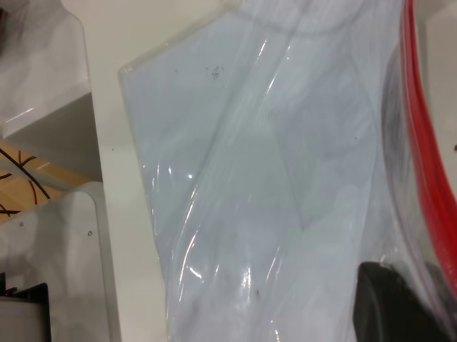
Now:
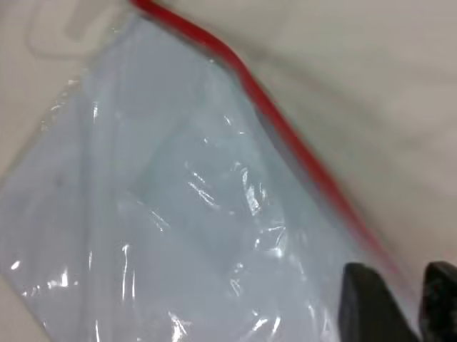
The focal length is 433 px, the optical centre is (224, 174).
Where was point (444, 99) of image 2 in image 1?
out of view
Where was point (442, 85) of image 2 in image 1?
out of view
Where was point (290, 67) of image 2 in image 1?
out of view
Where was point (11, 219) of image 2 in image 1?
[157, 143]
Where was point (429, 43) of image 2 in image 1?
out of view
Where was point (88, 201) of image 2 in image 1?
[244, 154]
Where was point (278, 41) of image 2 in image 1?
out of view
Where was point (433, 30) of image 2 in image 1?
out of view
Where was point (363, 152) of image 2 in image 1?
out of view
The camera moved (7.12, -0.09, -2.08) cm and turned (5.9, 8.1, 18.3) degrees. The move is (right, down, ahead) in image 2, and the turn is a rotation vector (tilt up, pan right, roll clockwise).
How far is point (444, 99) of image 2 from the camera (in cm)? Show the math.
Same point in image 1: out of view, so can't triangulate
Depth ≈ 23.9 cm
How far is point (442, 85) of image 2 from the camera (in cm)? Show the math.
Same point in image 1: out of view, so can't triangulate
Depth ≈ 24.1 cm
